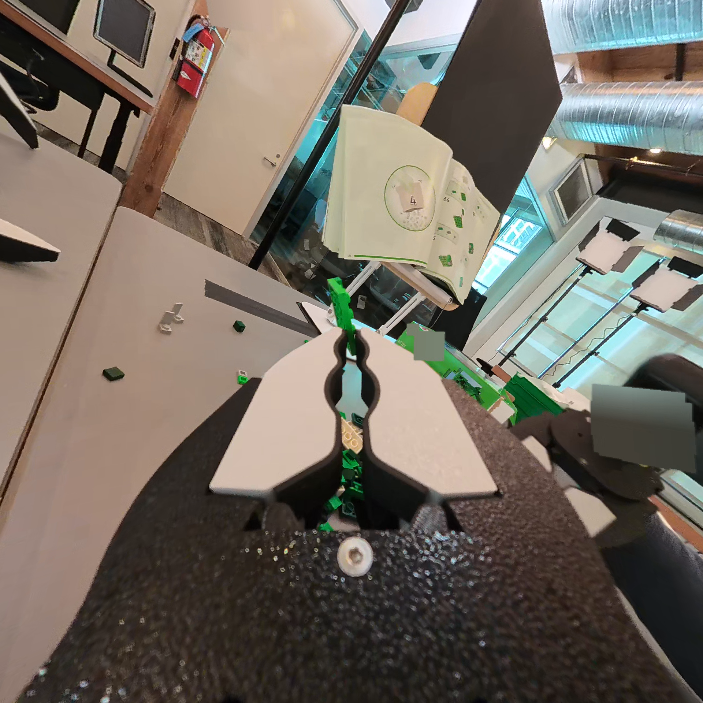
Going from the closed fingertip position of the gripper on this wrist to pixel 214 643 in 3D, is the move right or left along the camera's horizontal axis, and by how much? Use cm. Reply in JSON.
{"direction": "left", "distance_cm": 1.9}

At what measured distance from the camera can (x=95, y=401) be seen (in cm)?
16.4

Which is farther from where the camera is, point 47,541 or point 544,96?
point 544,96

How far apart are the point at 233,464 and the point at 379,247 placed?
374mm

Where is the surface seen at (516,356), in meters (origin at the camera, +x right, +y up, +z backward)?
(2.482, -0.080, -4.429)

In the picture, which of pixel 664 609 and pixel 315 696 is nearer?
pixel 315 696

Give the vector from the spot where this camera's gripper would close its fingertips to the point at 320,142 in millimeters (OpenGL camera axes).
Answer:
(-140, 947, -1204)

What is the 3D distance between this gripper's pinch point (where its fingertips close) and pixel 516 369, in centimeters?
489.7

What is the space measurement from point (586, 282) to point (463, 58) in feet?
15.701

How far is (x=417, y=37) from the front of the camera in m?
2.596

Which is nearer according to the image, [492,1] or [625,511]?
[625,511]

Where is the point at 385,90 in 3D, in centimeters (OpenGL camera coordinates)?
(38.9, 296.6, -334.8)

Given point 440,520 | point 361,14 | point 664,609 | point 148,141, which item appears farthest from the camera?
point 361,14

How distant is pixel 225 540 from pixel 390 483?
0.036 metres

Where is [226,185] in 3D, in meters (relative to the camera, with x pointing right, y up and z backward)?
(-1.391, 1.838, -3.273)

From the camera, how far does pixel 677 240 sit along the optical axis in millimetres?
2983

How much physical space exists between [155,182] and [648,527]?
8.424ft

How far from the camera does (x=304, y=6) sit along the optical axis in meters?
2.676

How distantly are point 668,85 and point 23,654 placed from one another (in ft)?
12.051

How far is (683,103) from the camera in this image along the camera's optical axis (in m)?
2.015

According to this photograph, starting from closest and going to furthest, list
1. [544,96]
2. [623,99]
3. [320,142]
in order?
[544,96]
[320,142]
[623,99]

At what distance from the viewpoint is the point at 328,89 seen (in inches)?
120.19

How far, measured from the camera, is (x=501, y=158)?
53.0cm

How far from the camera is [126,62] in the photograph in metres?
2.350

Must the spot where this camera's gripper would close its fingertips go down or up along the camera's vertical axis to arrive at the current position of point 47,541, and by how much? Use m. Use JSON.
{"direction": "down", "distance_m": 0.080}

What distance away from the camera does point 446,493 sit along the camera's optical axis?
0.063 m

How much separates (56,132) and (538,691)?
4.021 m
